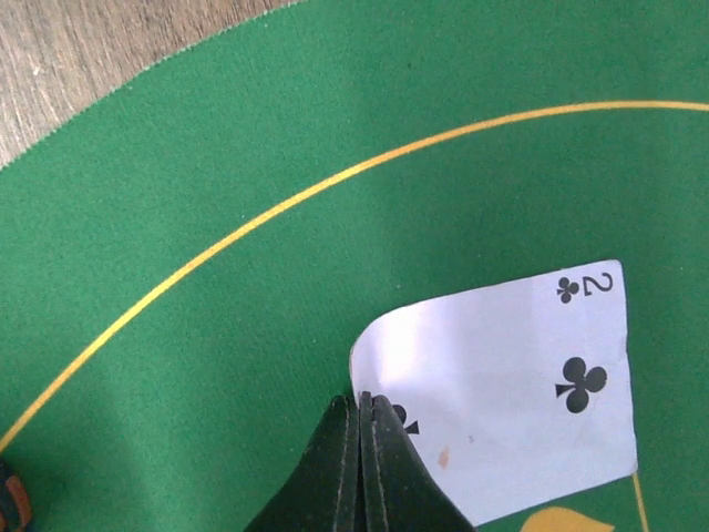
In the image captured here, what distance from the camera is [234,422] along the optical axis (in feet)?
0.31

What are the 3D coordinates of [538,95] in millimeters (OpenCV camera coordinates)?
(44, -40, 102)

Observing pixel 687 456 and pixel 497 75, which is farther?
pixel 687 456

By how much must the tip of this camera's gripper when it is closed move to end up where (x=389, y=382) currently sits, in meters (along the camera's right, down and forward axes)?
(0.007, -0.008, 0.004)

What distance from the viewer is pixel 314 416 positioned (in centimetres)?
9.9

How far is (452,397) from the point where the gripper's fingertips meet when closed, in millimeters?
24

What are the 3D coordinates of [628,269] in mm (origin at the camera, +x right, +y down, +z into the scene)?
(72, 1, 112)

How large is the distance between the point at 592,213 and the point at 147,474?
121 mm

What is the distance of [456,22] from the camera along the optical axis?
0.10 m

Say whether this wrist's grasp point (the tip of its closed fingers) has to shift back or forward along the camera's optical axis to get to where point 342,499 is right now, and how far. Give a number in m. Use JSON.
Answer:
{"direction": "back", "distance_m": 0.033}

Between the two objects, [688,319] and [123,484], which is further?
[688,319]

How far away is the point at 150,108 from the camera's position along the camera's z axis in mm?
86

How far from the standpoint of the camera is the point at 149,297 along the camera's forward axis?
0.293ft

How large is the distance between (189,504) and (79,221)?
65 mm

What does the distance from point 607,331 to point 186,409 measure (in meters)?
0.10

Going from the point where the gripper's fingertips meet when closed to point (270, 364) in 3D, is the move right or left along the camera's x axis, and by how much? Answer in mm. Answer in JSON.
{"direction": "left", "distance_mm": 20}

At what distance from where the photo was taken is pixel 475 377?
104 millimetres

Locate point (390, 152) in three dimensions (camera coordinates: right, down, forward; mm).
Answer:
(8, -25, 96)

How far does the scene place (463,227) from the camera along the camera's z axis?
10.1 centimetres

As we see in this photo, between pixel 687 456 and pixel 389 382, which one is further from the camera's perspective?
pixel 687 456

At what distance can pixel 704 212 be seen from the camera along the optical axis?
0.378 ft

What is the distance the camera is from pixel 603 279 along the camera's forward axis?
0.11m

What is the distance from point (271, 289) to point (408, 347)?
1.33 inches

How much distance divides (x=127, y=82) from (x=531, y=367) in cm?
11.0

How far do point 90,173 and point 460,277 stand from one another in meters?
0.08
